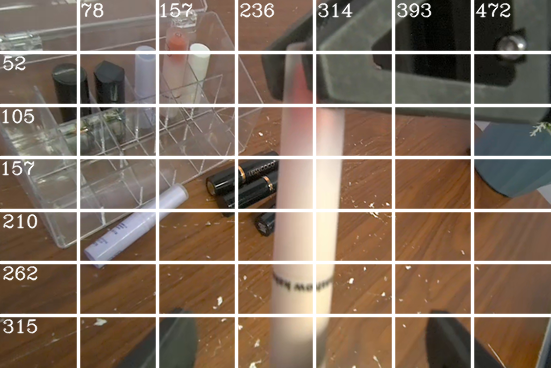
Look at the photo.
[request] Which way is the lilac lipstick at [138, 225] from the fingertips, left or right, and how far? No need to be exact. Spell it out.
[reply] left thirteen centimetres
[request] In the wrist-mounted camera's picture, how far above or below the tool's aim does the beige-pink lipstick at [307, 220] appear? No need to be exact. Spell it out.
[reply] up three centimetres
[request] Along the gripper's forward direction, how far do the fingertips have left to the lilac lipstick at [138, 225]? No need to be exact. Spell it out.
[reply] thirteen centimetres
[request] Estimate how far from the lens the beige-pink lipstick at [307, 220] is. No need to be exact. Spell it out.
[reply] eight centimetres
